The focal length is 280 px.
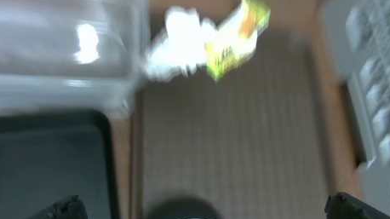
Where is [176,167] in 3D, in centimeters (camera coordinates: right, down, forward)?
(-2.3, 7.4, 35.7)

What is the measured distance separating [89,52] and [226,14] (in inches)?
9.06

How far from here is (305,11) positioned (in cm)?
51.9

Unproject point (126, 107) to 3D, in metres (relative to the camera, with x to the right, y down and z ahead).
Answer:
(-0.087, -0.003, 0.358)

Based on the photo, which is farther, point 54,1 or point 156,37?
point 156,37

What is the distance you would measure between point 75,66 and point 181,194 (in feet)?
0.691

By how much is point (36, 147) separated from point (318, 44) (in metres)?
0.474

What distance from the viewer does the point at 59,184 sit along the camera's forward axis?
1.034 ft

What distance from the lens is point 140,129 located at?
0.357 metres

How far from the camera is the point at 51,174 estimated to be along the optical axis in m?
0.316

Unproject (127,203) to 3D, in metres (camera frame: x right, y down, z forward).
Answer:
(-0.079, 0.109, 0.325)

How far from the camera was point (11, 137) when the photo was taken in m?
0.315

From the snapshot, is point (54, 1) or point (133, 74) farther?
point (54, 1)

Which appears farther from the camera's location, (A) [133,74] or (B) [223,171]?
(B) [223,171]

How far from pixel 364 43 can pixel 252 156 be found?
10.23 inches

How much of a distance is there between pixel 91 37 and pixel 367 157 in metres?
0.445

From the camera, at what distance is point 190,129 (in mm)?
378

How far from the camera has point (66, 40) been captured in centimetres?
36.4

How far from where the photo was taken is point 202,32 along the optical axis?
1.347 ft

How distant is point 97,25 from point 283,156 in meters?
0.323

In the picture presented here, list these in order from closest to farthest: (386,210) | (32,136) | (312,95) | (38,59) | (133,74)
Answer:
(133,74)
(32,136)
(38,59)
(386,210)
(312,95)

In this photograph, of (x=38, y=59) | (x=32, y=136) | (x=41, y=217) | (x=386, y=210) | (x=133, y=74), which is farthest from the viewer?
(x=386, y=210)

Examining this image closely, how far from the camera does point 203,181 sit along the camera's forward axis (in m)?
0.361
